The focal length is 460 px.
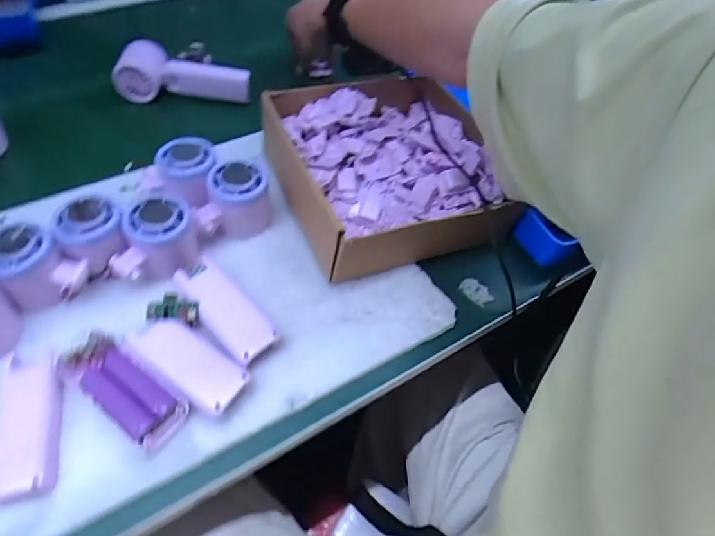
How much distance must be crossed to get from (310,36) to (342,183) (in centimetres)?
22.0

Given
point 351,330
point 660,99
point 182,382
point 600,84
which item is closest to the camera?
point 660,99

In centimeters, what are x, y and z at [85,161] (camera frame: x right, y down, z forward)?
(-44.4, -17.4, 71.3)

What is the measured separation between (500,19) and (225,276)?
0.930ft

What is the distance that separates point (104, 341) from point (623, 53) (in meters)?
0.38

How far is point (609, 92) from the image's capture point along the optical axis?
264 millimetres

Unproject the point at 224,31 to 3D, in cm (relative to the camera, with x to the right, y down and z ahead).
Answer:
(-22.0, -38.9, 74.2)

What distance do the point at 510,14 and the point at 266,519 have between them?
0.45 metres

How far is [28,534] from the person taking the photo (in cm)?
27.5

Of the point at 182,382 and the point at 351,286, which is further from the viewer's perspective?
the point at 351,286

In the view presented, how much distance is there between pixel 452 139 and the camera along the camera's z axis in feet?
1.59

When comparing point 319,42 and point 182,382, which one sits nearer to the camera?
point 182,382

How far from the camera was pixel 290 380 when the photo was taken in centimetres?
35.4

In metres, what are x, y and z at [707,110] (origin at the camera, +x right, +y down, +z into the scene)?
(0.156, -0.071, 0.222)

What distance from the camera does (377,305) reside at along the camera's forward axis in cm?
41.3

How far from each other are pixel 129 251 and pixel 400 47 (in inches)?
16.67

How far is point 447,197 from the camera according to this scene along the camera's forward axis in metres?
0.44

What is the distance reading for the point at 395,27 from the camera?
0.53 m

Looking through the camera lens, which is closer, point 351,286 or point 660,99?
point 660,99

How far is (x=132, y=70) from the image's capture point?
521mm

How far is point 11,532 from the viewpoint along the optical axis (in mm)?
272

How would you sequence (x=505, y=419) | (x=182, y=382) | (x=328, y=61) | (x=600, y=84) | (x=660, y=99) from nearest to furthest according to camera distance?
(x=660, y=99) < (x=600, y=84) < (x=182, y=382) < (x=505, y=419) < (x=328, y=61)

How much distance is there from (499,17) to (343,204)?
0.20m
